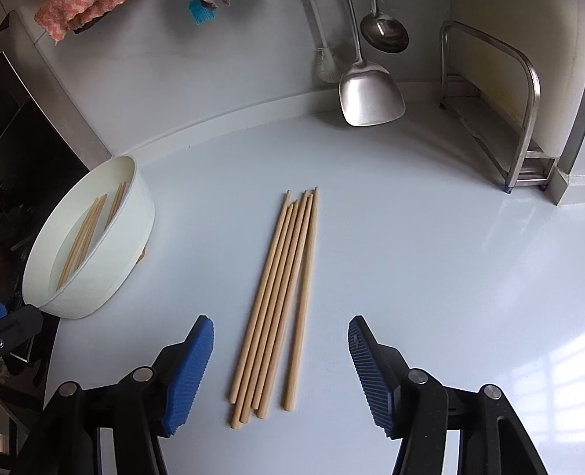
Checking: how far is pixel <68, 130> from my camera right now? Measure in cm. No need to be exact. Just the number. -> 36
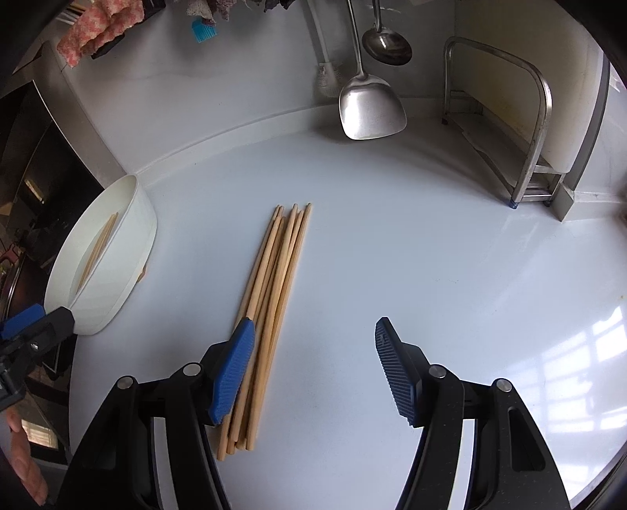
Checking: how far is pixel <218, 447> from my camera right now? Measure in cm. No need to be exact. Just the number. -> 14
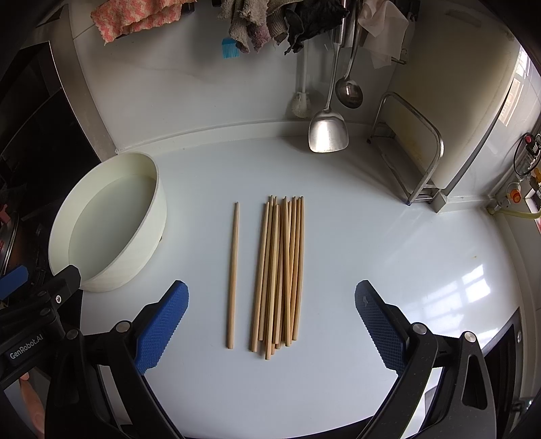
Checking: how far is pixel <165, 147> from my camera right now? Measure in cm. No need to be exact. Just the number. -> 44
